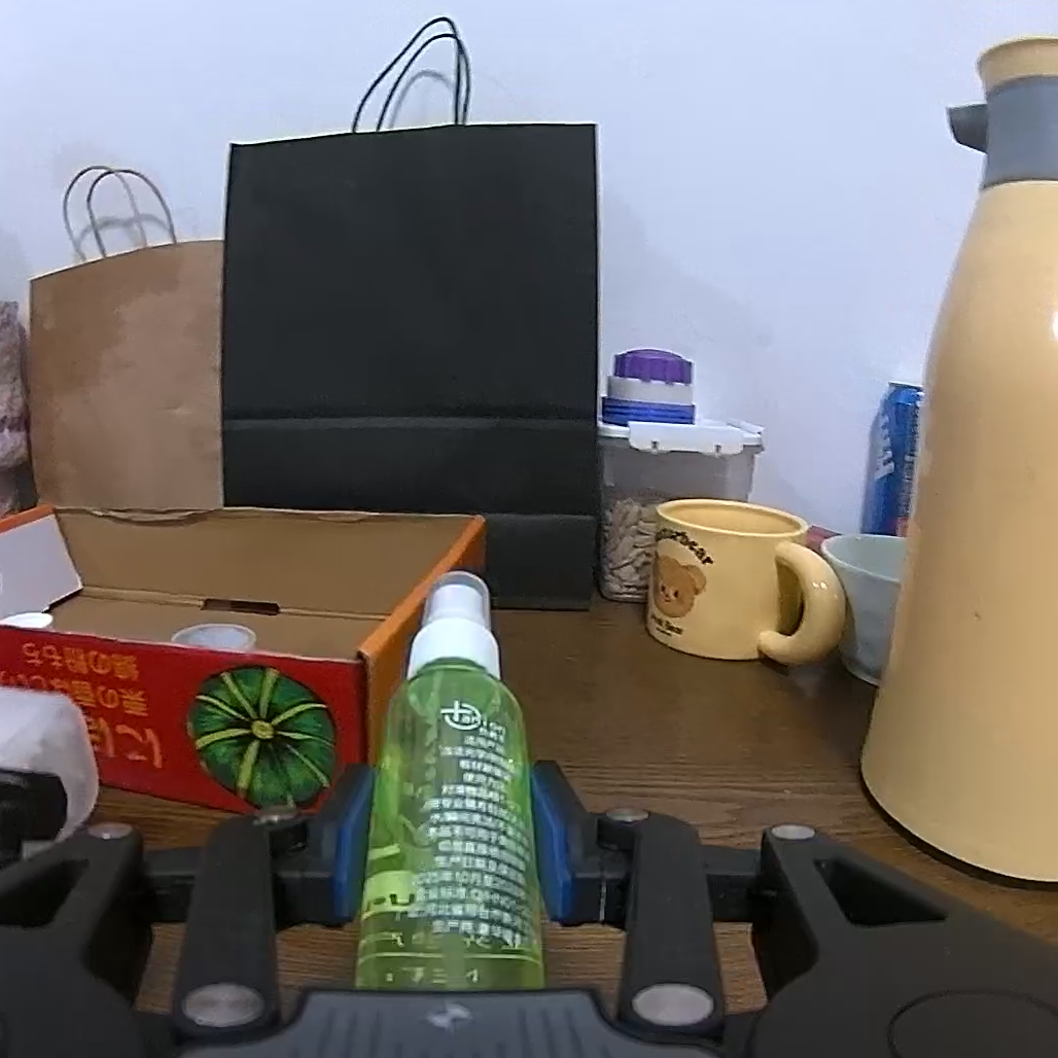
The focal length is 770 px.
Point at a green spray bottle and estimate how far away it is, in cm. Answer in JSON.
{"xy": [452, 894], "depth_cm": 10.8}
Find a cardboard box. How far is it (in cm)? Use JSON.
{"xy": [257, 728], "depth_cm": 26.3}
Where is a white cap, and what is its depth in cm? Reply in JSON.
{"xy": [458, 602], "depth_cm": 18.3}
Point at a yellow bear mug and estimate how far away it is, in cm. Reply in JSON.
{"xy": [738, 588], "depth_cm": 41.2}
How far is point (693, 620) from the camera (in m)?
0.428
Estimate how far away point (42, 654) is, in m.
0.275
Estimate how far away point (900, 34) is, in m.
0.444
